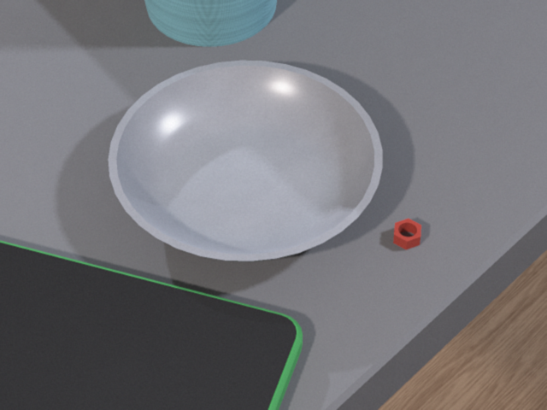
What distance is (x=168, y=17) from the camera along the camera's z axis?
60.2 centimetres

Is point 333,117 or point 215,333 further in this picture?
point 333,117

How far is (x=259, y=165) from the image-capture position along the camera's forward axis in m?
0.56

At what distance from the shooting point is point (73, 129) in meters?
0.58

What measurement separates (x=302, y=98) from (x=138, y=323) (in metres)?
0.12

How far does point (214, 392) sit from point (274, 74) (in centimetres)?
14.3

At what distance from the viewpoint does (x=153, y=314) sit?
1.668 ft

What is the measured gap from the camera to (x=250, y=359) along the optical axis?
0.50m

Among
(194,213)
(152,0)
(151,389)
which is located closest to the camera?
(151,389)

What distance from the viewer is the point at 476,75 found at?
0.60 meters

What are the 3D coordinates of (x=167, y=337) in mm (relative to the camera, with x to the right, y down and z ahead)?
(-36, 45, 502)

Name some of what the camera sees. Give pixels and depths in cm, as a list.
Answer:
- nut [409, 228]: 54.2 cm

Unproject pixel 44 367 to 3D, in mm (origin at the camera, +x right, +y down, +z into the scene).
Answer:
(-76, 54, 494)

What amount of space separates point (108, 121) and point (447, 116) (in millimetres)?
133

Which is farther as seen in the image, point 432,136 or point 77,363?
point 432,136

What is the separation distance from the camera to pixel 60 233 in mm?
543

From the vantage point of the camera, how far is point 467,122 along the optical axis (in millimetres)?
580

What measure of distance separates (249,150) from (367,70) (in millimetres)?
68
